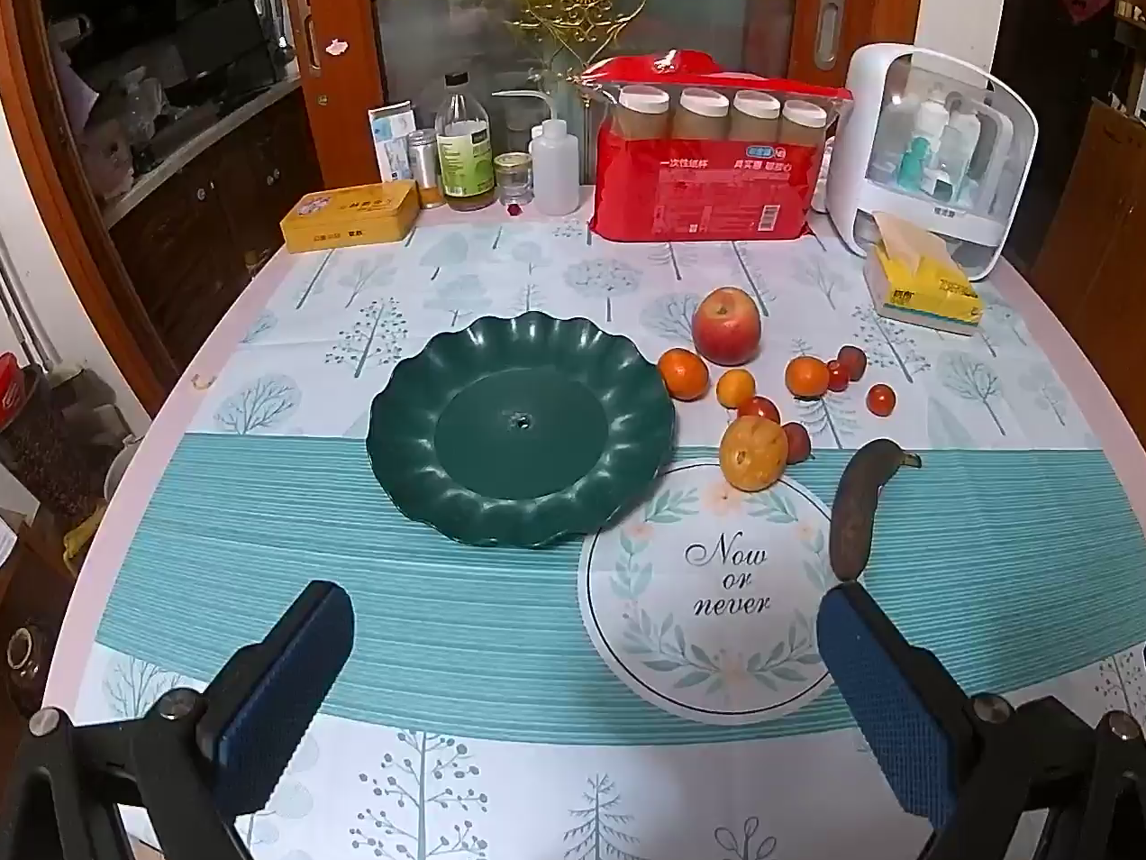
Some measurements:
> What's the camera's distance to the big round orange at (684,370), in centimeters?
44.7 centimeters
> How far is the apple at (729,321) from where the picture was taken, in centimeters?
47.0 centimeters
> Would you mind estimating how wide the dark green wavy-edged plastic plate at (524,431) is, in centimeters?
24.1 centimeters
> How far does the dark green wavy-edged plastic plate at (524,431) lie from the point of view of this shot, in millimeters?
442 millimeters
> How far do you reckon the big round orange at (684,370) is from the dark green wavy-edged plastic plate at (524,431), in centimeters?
13.9 centimeters
